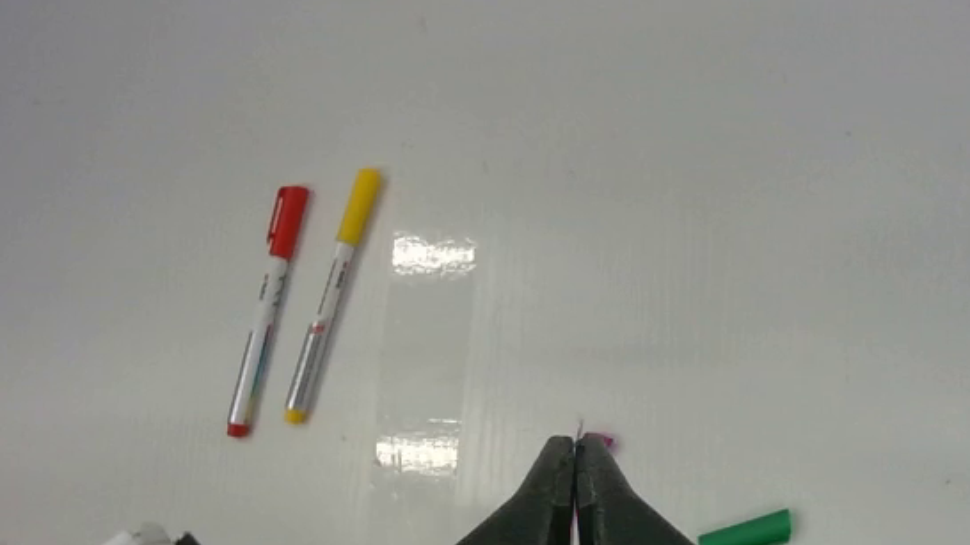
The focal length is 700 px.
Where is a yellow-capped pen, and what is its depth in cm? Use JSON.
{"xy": [365, 190], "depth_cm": 37.3}
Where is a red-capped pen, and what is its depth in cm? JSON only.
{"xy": [286, 221], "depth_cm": 38.0}
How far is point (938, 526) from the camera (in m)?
0.297
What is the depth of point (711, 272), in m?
0.331
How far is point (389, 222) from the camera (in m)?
0.374
